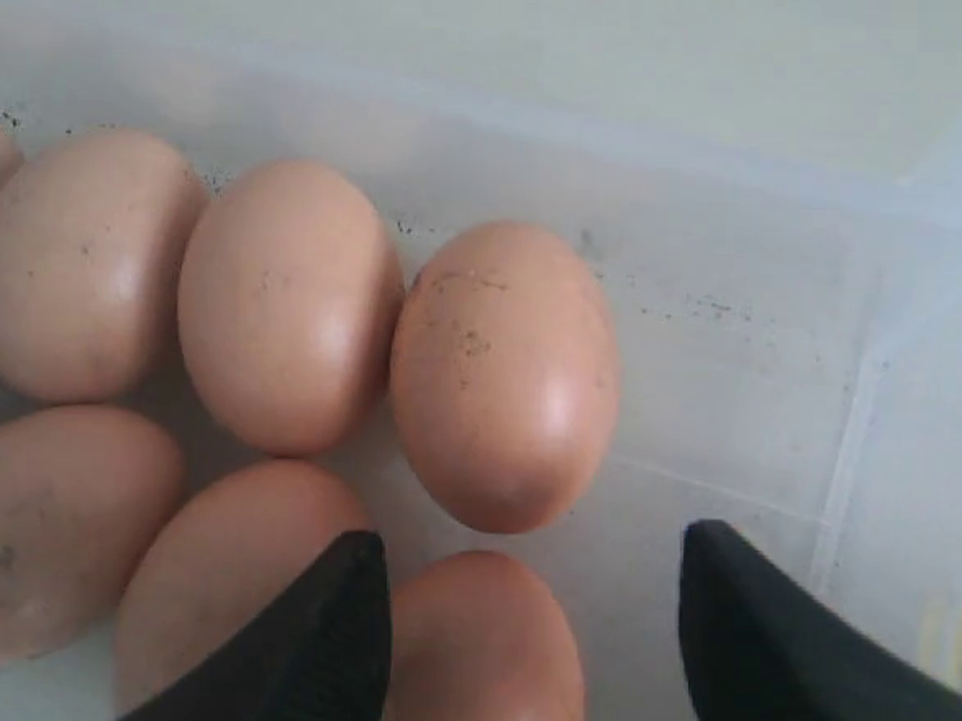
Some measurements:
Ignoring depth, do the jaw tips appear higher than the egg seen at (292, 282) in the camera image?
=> no
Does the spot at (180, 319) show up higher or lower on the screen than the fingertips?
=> higher
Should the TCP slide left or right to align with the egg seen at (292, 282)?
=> left
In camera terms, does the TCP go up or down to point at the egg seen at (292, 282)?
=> up
